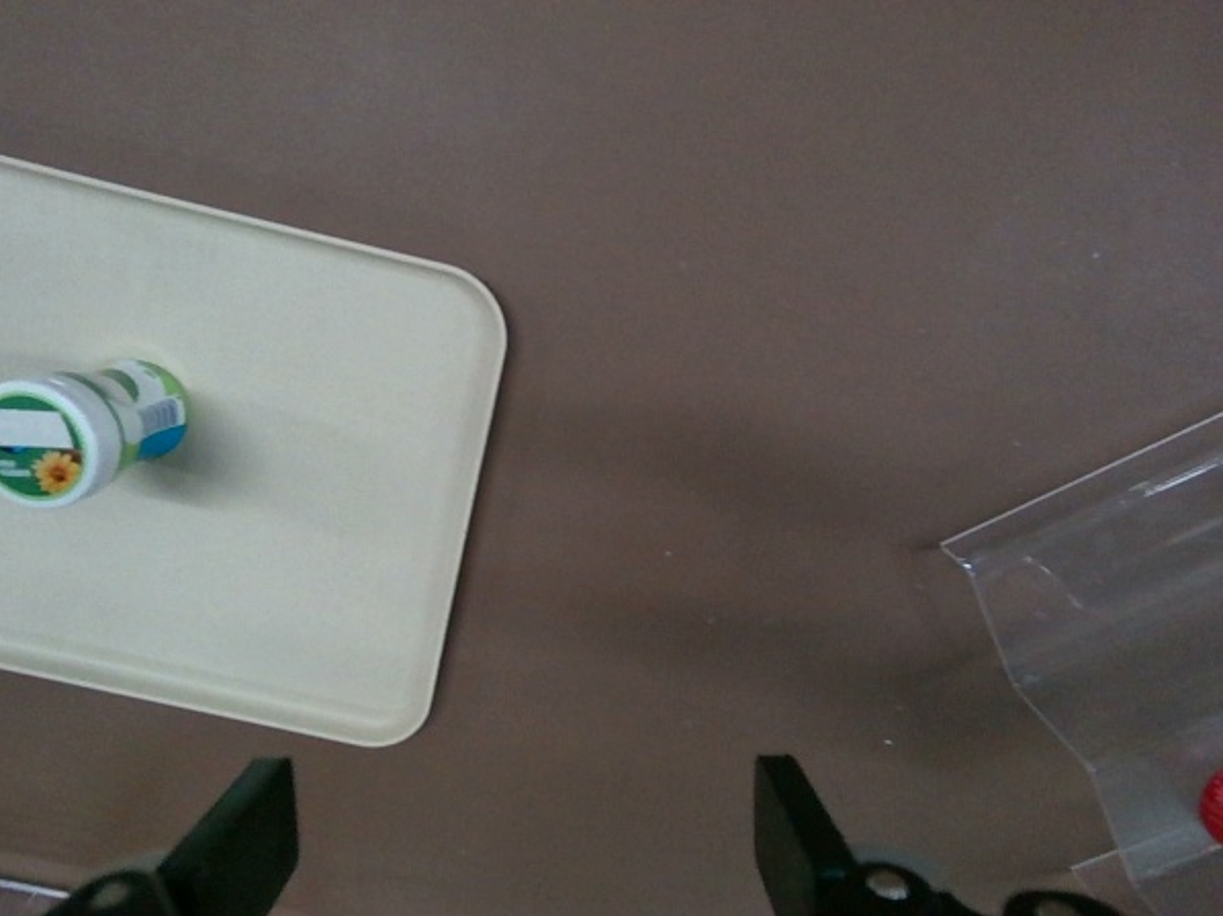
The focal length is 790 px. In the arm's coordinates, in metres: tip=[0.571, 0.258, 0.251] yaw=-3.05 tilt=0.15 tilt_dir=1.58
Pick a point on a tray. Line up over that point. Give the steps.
Tray: pixel (262, 573)
Spot straight below the gripper: (566, 456)
Gap right in the image ≈ -0.166 m
Gap up in the image ≈ -0.062 m
Image right, in the arm's axes = (cos(yaw), sin(yaw)) = (cos(-3.05), sin(-3.05)) = (-0.996, -0.091)
Image up, in the arm's axes = (-sin(yaw), cos(yaw)) = (0.091, -0.996)
Move = gap right × image right + gap up × image up = -0.166 × (-0.996, -0.091) + (-0.062) × (0.091, -0.996) = (0.160, 0.077) m
New position = tip + move = (0.571, 0.258) + (0.160, 0.077) = (0.731, 0.335) m
Length of the move = √(0.160² + 0.077²) = 0.178 m
Lined up to begin with (within 0.02 m)? 0.178 ≥ 0.02, so no
